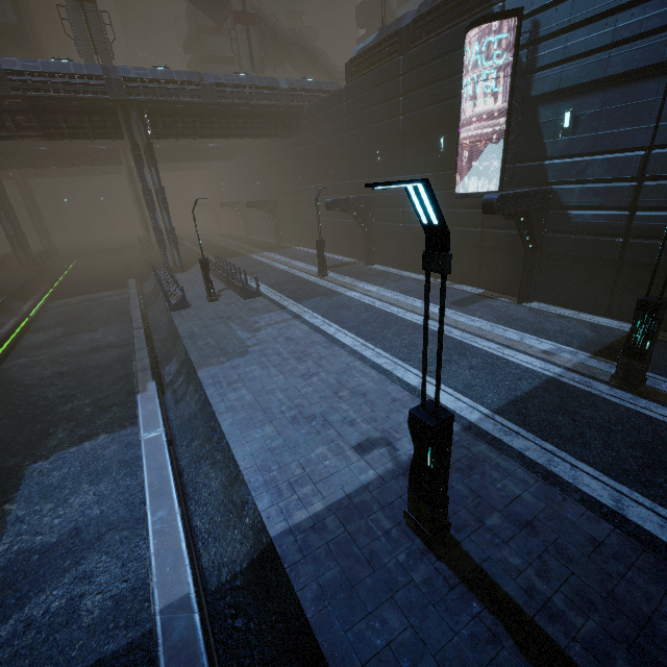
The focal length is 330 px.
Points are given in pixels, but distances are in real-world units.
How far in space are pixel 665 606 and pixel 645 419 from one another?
4.73m

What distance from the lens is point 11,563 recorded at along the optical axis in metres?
7.06

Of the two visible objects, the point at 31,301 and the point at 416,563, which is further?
the point at 31,301

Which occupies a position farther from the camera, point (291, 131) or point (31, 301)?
point (291, 131)

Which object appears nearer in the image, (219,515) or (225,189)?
(219,515)

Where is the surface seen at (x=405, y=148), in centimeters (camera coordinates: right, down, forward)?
(434, -1109, 2000)

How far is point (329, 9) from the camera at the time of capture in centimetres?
6681

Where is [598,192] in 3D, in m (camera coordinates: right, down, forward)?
(9.84, -5.24, 12.38)

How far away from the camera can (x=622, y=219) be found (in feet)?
39.3

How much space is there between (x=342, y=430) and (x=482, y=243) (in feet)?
44.1

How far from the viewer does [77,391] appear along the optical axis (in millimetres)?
13500

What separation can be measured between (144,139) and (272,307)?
17662mm

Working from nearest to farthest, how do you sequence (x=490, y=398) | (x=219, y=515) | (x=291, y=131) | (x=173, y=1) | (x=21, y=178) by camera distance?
(x=219, y=515) → (x=490, y=398) → (x=291, y=131) → (x=21, y=178) → (x=173, y=1)

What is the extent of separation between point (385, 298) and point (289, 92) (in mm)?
21219

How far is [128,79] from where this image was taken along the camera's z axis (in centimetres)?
2219

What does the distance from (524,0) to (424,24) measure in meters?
6.12

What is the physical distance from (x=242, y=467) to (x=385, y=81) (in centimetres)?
2236

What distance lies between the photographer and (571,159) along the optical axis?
1286 cm

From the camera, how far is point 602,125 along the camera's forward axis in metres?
11.9

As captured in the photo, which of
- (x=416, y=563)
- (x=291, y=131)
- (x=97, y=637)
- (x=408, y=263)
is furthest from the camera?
(x=291, y=131)

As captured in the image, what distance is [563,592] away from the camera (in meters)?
4.85

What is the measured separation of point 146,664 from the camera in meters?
5.34

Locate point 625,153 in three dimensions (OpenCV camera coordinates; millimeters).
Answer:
(10067, -6191, 11484)
